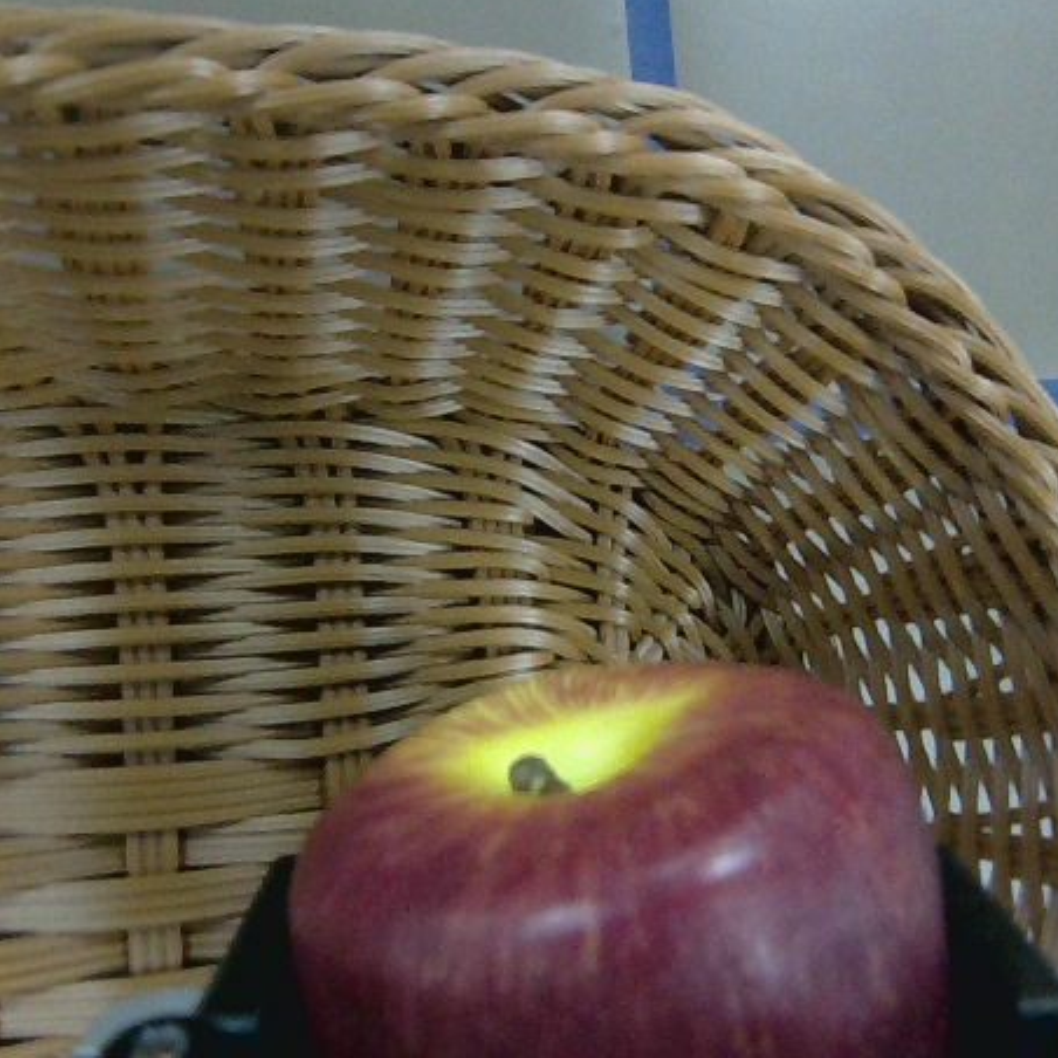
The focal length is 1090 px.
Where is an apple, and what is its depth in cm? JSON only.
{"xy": [628, 860], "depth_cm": 11.9}
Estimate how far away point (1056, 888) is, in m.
0.185
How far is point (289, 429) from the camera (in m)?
0.199
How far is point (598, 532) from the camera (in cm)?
21.5
